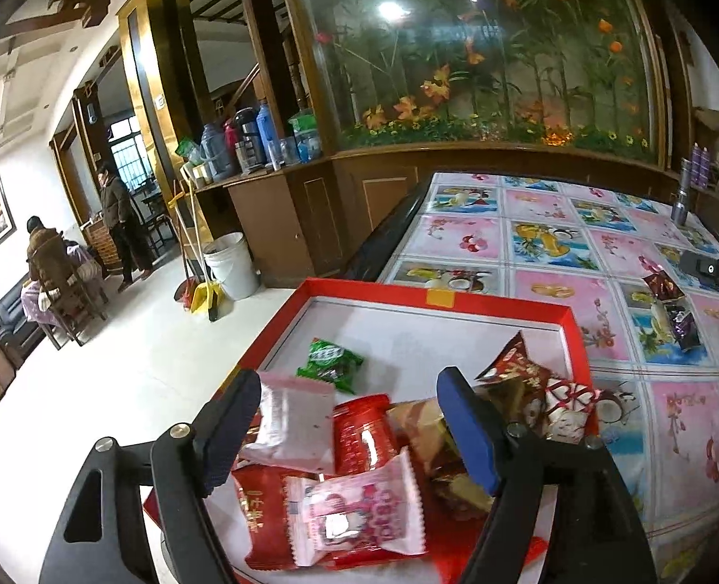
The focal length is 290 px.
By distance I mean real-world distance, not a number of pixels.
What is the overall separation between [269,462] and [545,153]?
1420 mm

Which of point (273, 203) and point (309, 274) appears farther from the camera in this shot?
point (309, 274)

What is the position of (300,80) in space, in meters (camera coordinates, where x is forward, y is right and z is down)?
(1.293, -0.317, -1.186)

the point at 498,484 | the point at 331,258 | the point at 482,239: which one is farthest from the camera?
the point at 331,258

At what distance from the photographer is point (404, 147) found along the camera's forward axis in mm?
1205

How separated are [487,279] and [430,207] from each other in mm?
238

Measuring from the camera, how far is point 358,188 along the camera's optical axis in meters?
1.416

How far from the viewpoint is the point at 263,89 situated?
120.1 centimetres

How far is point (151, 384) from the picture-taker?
4.231 feet

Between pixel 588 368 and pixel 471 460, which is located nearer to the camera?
pixel 471 460

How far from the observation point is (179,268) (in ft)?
8.181

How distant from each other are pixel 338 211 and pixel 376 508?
4.959ft

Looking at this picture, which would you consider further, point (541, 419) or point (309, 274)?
point (309, 274)

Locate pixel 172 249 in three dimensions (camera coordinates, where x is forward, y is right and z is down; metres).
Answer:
(3.048, -2.315, -0.533)

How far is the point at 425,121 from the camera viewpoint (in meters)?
1.159

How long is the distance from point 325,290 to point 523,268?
0.234m

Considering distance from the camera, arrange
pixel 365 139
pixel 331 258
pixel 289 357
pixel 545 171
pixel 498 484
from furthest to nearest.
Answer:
pixel 331 258 → pixel 365 139 → pixel 545 171 → pixel 289 357 → pixel 498 484

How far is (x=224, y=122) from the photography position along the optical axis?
1.569 metres

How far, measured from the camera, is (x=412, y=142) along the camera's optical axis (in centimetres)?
122.4

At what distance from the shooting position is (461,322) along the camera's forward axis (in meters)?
0.248

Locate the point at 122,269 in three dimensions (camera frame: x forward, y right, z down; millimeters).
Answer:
(2596, -2801, -276)

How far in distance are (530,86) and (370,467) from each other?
1.504 m

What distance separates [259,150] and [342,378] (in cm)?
164.3
